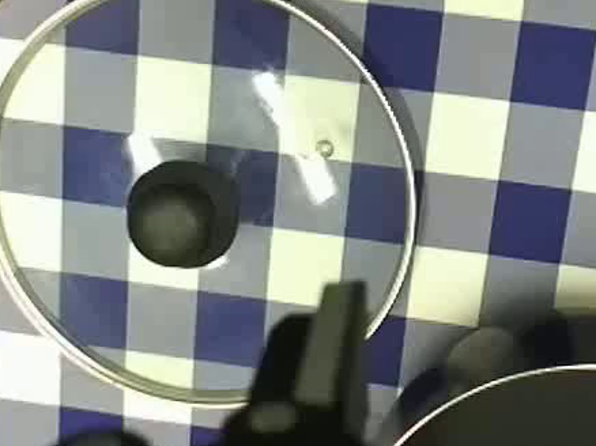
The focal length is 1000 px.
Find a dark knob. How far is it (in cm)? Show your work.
Position in the image: (184, 207)
Endpoints: (127, 214), (237, 214)
Apparent span = 237 - 127 = 110 px
True span ≈ 5.5 cm
Distance from the camera = focal length · true span / apparent span = 1000 · 5.5 / 110 = 50.0 cm
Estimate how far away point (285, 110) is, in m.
0.54
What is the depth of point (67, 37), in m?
0.54
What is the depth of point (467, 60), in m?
0.53
